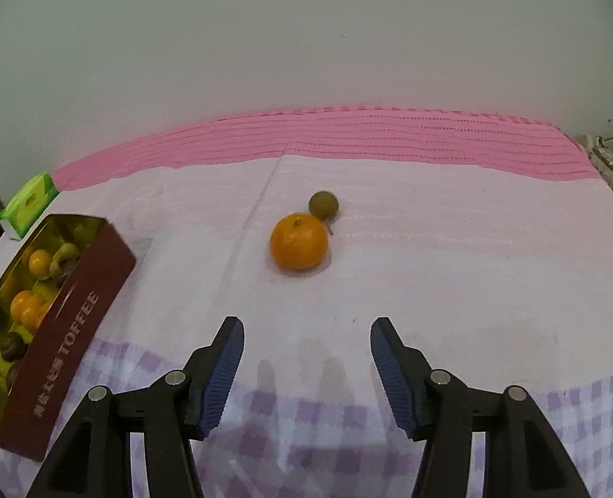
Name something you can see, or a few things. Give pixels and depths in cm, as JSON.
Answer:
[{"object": "loose orange", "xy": [299, 241], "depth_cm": 18.1}, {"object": "small green-brown fruit", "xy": [323, 203], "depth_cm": 21.8}]

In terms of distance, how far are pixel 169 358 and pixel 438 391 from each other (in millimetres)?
150

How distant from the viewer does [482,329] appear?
0.147 m

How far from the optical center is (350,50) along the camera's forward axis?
0.324 m

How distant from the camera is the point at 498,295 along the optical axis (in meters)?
0.161

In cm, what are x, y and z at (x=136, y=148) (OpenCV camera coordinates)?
(-31.3, -18.7, 42.4)

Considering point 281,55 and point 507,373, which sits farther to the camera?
point 281,55

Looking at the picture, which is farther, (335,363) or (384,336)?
(335,363)

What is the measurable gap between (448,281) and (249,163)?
24.5 cm

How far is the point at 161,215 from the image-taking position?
266 millimetres

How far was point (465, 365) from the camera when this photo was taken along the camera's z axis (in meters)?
0.134

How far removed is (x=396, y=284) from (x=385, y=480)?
0.124 m

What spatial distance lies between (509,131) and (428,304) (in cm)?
32.5

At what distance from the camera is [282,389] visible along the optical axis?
0.142 meters

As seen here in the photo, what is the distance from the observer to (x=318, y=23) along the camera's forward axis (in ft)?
0.977

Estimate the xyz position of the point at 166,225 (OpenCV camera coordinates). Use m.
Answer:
(-0.138, -0.023, 0.252)

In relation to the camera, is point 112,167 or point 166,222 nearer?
point 166,222

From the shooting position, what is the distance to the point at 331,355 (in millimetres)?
154
